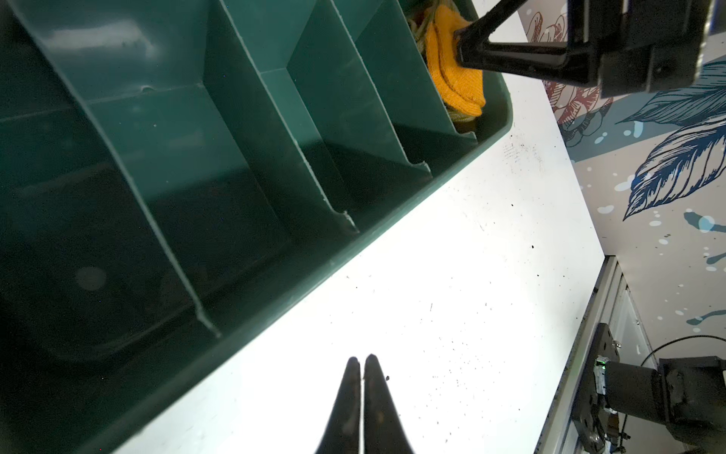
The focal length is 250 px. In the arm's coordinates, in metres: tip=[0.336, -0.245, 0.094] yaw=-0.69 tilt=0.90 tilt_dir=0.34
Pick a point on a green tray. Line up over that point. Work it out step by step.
Green tray: at (223, 139)
Where the gripper would land: (286, 340)
Offset right in the image ~ -0.051 m
Offset up in the image ~ 0.111 m
Image right, in the arm's axes = (cos(yaw), sin(yaw)) = (cos(-0.69), sin(-0.69)) = (0.771, -0.637)
Image up, in the arm's axes = (-sin(yaw), cos(yaw)) = (0.637, 0.771)
Move = offset right * image right + offset up * image up = -0.051 * (0.771, -0.637) + 0.111 * (0.637, 0.771) = (0.031, 0.118) m
Target = tip + move = (0.336, -0.245) + (0.031, 0.118) = (0.367, -0.127) m
Distance to move = sqrt(0.031**2 + 0.118**2) = 0.122 m
Lined up before moving (within 0.02 m)? 0.122 >= 0.02, so no
